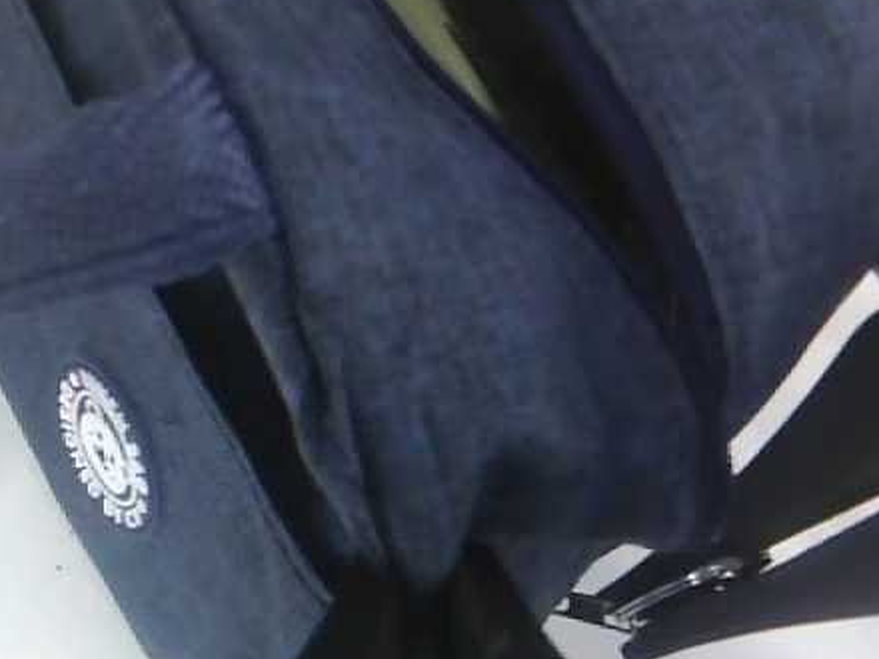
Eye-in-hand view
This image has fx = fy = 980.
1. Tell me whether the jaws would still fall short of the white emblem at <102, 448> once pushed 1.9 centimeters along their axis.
Yes.
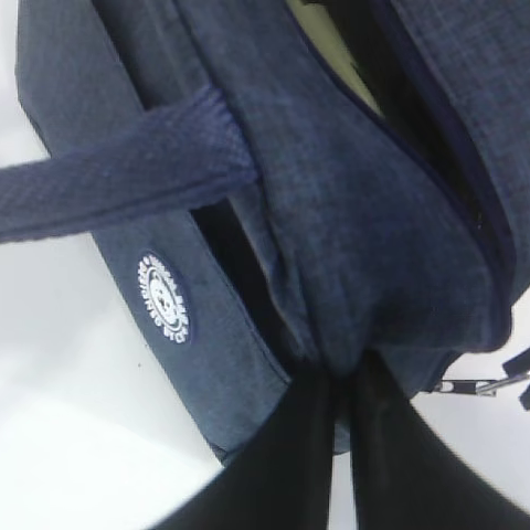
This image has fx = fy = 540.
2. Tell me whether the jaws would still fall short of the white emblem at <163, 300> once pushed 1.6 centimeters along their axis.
Yes.
